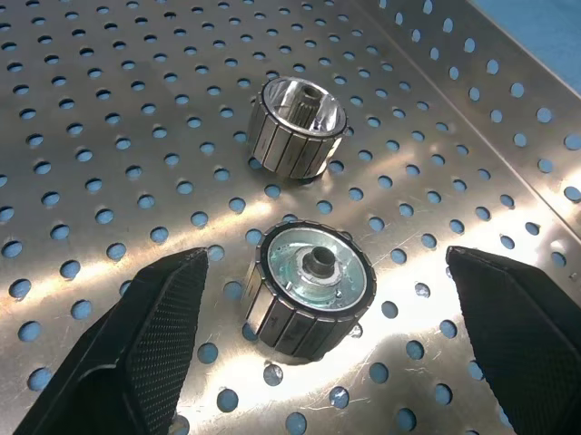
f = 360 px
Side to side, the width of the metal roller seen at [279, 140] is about 4.2 centimetres.
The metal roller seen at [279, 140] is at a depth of 16.0 centimetres.
